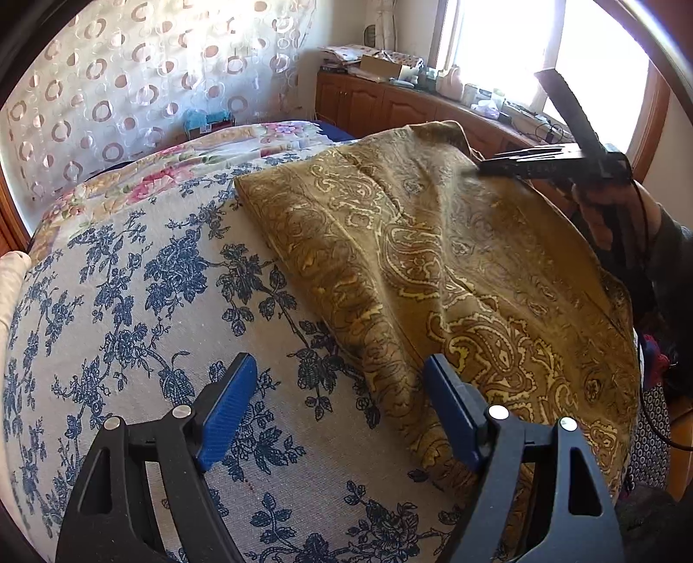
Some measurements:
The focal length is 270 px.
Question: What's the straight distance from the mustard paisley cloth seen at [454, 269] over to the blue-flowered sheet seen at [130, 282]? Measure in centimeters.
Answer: 20.3cm.

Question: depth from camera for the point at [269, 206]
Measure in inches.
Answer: 6.5in.

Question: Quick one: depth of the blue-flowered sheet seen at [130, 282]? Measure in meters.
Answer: 0.138m.

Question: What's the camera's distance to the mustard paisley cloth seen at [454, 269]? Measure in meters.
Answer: 0.141m.

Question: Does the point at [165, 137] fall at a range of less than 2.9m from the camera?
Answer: Yes.

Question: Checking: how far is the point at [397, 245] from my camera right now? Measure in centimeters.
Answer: 14.6cm.

